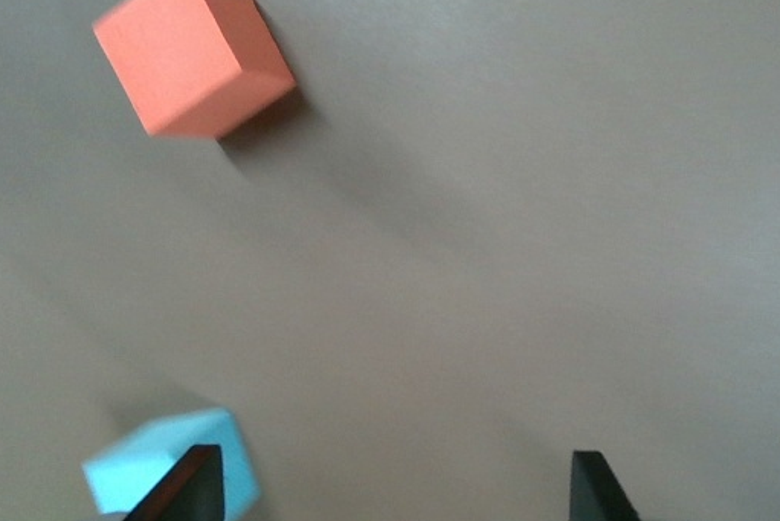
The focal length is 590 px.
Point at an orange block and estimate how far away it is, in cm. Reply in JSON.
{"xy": [191, 51], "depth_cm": 28.0}
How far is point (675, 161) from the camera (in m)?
0.295
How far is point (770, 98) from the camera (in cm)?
28.0
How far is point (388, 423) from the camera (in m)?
0.354
